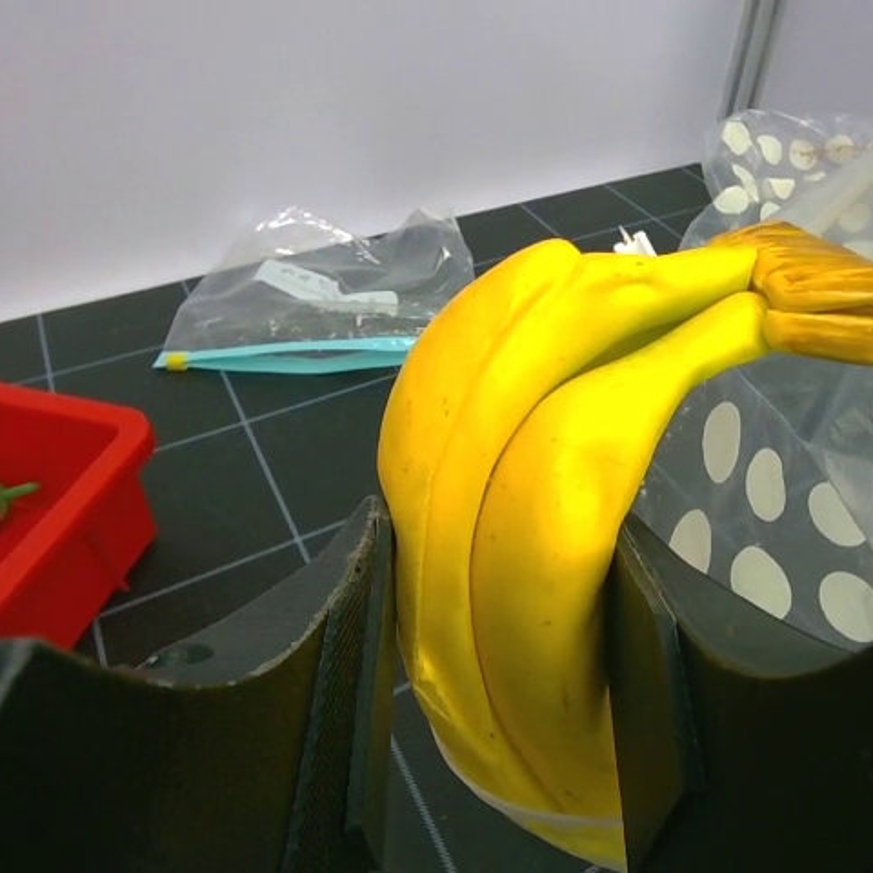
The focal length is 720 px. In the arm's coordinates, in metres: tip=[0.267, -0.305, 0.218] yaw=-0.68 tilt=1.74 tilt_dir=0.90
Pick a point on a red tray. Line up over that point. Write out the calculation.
Red tray: at (39, 577)
Going straight down, the gripper lands at: (507, 527)
Gap right in the picture ~ -0.186 m
Gap up in the picture ~ 0.082 m (measured in the arm's xy plane; from this camera angle, the point appears below the landing spot)
Picture right, in the arm's axes = (cos(yaw), sin(yaw)) = (cos(-0.68), sin(-0.68)) = (0.778, -0.629)
Picture up, in the arm's axes = (-sin(yaw), cos(yaw)) = (0.629, 0.778)
Move = gap right * picture right + gap up * picture up = -0.186 * (0.778, -0.629) + 0.082 * (0.629, 0.778) = (-0.093, 0.181) m
Goal = tip + move = (0.267, -0.305) + (-0.093, 0.181) = (0.174, -0.124) m
Length of the move = sqrt((-0.093)**2 + 0.181**2) = 0.203 m
Lined up before moving (within 0.02 m)? 0.203 >= 0.02, so no
